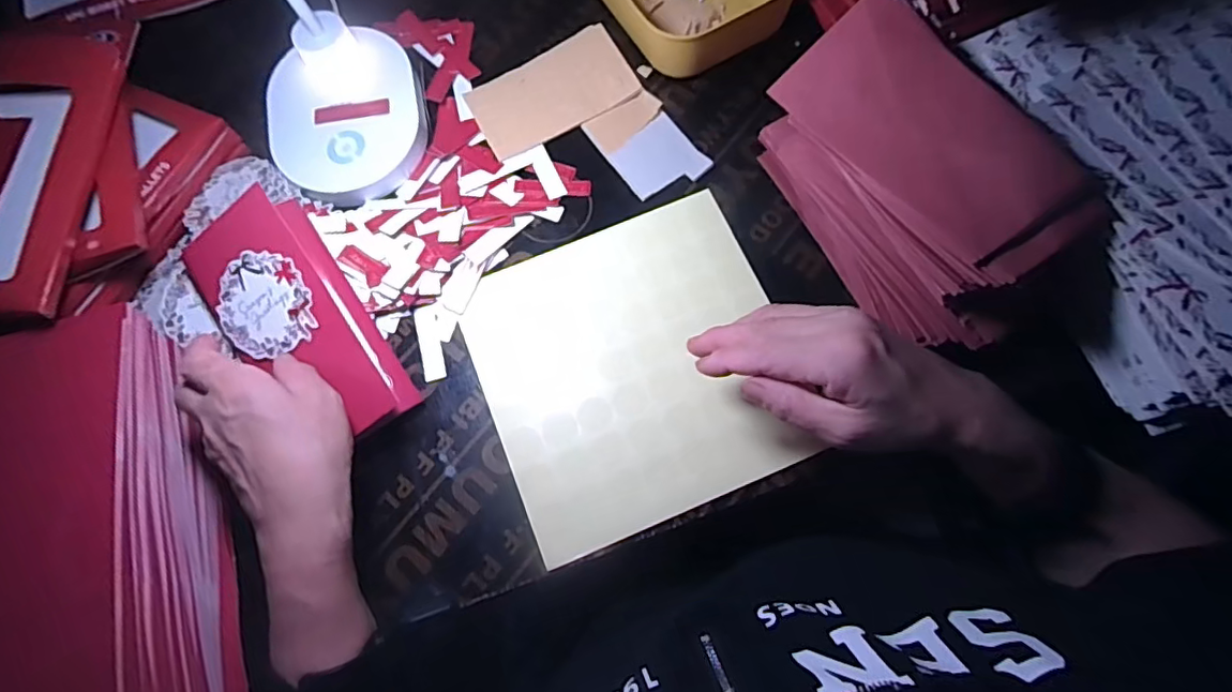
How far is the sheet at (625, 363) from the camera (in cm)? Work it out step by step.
Endpoints: (489, 412), (769, 300)
True span ≈ 21.6 cm
Span in pixels = √((769 - 489)² + (412 - 300)²) = 302 px
Focal length ≈ 600 px
Distance = focal length · true span / span in pixels = 600 · 21.6 / 302 = 42.9 cm
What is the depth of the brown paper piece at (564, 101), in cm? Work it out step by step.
Endpoints: (482, 133), (623, 55)
True span ≈ 13.2 cm
Span in pixels = √((623 - 482)² + (133 - 55)²) = 161 px
Distance = focal length · true span / span in pixels = 600 · 13.2 / 161 = 49.2 cm
